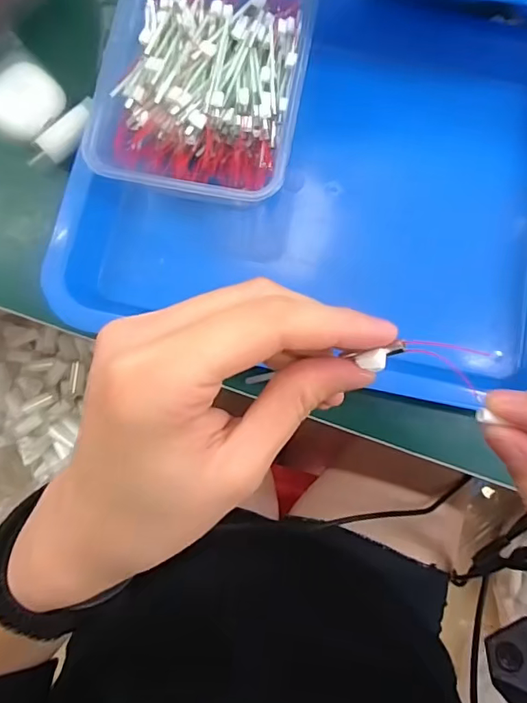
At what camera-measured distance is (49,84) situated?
0.34 m

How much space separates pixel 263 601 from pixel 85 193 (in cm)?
35.7

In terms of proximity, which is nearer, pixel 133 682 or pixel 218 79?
pixel 218 79

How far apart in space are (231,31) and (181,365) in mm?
257

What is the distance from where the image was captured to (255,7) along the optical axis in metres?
0.29

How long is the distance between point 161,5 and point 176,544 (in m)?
0.31

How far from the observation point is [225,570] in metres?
0.44

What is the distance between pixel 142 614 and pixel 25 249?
285 mm

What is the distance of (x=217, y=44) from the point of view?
0.29 m

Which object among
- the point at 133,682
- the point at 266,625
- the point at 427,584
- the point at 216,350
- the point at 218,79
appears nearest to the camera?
the point at 216,350

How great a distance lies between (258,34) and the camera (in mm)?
289

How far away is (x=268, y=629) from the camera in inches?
17.36

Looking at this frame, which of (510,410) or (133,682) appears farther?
(133,682)

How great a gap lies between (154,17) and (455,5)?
21.9 cm

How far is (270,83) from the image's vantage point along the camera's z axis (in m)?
0.29

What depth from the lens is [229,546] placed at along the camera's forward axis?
44.5cm

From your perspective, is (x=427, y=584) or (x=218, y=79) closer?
(x=218, y=79)

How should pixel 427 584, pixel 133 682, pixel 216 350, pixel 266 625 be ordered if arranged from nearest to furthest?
pixel 216 350 → pixel 133 682 → pixel 266 625 → pixel 427 584

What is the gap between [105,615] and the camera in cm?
39.0

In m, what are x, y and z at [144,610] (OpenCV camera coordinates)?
(-0.087, 0.193, 0.407)

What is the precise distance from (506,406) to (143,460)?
0.11 meters

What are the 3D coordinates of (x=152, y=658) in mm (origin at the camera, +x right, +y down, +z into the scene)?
(-80, 228, 406)

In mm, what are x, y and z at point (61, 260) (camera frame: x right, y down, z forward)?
(-124, -59, 316)
